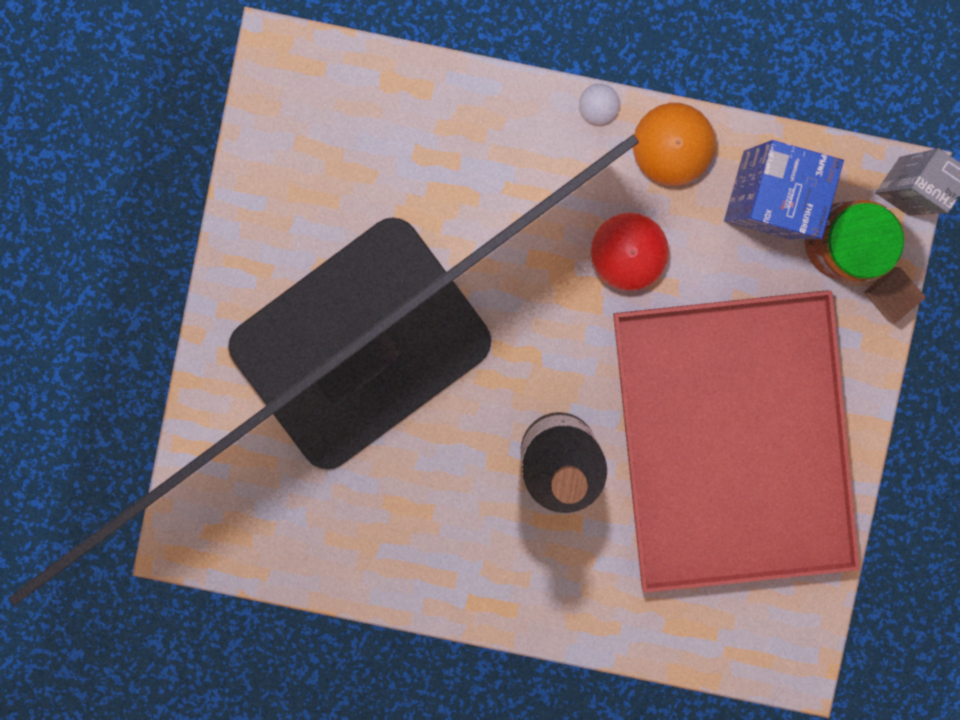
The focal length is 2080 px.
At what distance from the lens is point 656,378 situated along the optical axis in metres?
2.042

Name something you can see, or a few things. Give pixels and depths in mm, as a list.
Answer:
- monitor [332, 324]: 2035 mm
- box [922, 183]: 1851 mm

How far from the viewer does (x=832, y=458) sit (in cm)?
204.5

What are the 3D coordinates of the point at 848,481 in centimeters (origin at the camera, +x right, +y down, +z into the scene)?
(35.7, 11.8, 201.8)

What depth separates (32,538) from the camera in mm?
2919

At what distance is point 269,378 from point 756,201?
52.2 centimetres

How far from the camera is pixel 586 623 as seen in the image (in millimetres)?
2059

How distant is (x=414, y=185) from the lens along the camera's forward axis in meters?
2.036

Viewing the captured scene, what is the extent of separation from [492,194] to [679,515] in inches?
14.37

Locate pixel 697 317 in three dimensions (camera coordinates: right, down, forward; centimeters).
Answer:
(21.3, -4.2, 203.8)

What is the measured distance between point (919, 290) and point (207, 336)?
2.273 ft

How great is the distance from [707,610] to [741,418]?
7.61 inches

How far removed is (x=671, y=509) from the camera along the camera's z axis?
204.9 centimetres

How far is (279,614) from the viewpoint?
2.922 meters

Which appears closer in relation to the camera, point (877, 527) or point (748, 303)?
point (748, 303)

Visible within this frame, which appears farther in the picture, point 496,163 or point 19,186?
point 19,186

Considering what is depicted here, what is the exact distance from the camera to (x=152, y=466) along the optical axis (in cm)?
291.2
